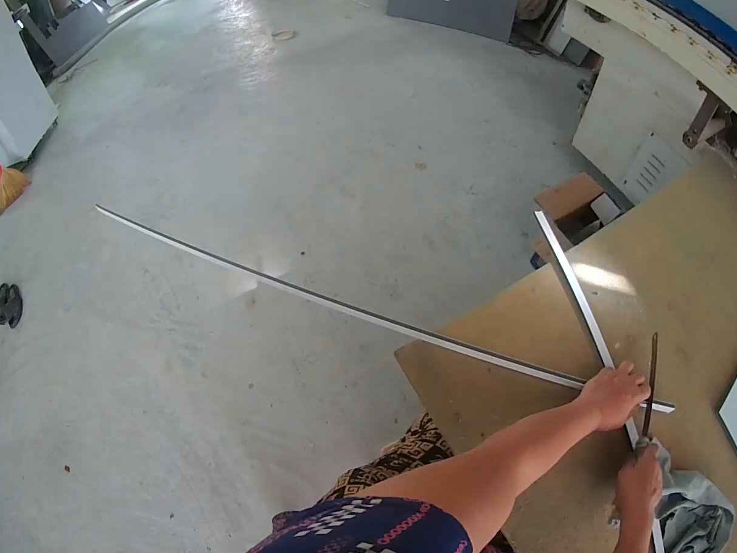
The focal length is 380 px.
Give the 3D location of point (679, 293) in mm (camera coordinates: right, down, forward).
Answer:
(611, 37, 549)

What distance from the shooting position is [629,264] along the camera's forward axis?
1.967 feet

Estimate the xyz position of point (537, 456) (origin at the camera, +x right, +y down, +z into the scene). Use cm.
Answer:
(15.7, 16.9, 29.5)

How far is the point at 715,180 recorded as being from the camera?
762 millimetres

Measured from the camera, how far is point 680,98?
2.910 ft

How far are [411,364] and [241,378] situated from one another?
0.77 metres

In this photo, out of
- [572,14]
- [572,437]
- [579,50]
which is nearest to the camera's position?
[572,437]

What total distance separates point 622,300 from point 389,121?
1477 millimetres

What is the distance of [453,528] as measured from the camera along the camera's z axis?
17.6 centimetres

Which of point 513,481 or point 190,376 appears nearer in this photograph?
point 513,481

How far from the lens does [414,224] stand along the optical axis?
4.625 ft

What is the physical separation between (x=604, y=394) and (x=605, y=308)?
0.597ft

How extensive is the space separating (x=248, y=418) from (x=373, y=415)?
1.230ft

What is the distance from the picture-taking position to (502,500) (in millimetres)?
235

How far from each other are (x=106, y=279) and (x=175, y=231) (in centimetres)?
41.1

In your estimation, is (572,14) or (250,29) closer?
(572,14)

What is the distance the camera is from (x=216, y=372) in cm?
111.8

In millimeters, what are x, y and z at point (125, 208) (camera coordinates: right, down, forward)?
(-1182, -321, 1520)

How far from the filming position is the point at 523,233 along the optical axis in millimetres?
1371

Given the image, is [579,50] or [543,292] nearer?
[543,292]

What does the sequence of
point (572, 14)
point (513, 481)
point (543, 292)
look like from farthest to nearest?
1. point (572, 14)
2. point (543, 292)
3. point (513, 481)

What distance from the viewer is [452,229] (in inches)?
54.85

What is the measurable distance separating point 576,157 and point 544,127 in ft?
0.81
